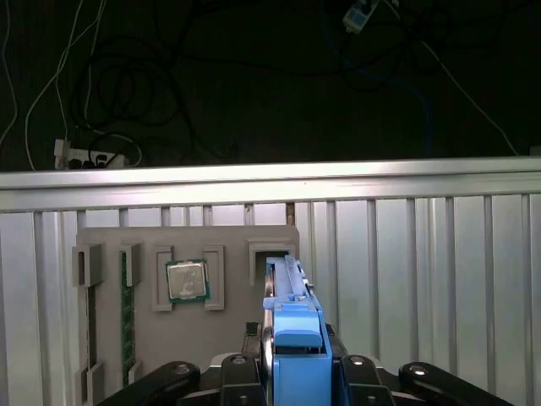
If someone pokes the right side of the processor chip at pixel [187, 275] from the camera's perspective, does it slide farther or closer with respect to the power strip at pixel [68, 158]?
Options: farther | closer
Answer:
closer
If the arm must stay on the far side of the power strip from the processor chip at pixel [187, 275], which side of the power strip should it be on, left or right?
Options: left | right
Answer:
left
